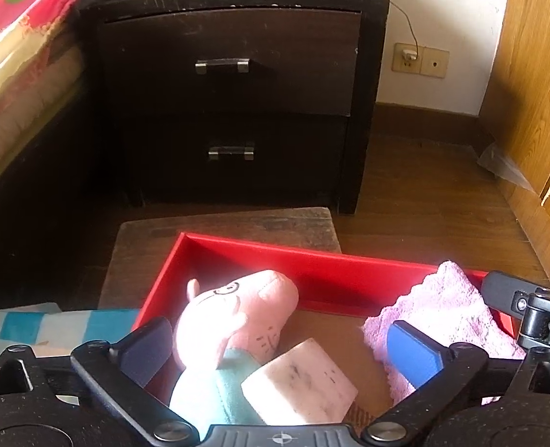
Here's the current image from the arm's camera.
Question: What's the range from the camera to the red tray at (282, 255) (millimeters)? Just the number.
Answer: 290

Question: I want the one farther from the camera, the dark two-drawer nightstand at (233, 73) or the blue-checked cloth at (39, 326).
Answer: dark two-drawer nightstand

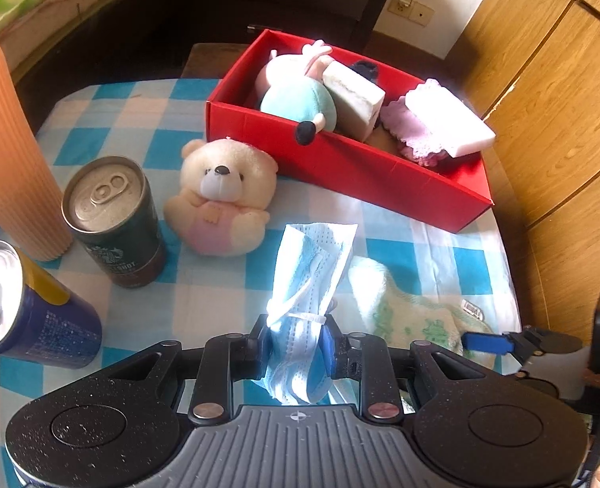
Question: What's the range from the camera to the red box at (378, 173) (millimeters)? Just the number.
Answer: 254

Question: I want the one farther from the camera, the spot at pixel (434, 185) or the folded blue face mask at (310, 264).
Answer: spot at pixel (434, 185)

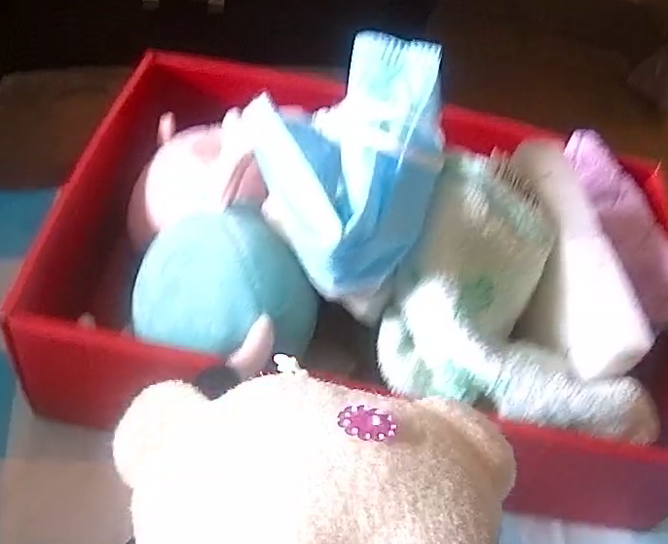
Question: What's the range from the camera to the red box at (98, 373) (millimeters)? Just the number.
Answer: 254

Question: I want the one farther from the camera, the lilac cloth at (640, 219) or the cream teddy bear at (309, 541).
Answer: lilac cloth

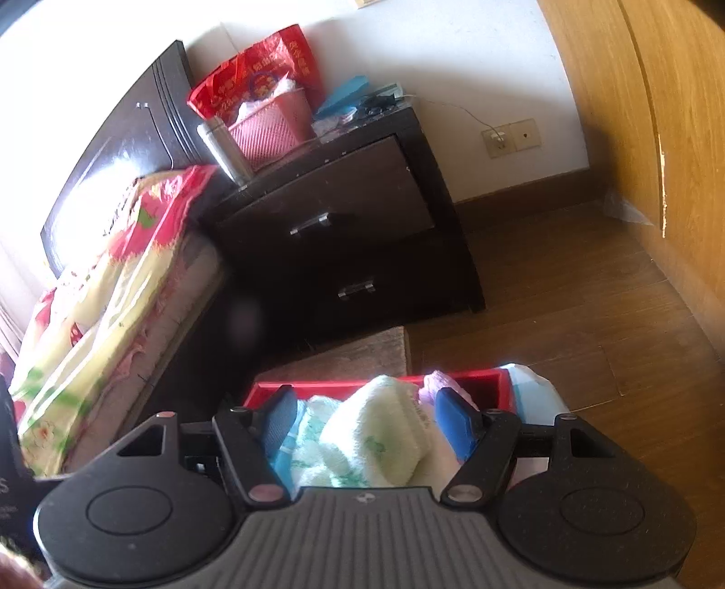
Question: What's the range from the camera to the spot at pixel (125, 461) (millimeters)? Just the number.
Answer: 55

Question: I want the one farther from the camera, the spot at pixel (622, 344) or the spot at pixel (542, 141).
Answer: spot at pixel (542, 141)

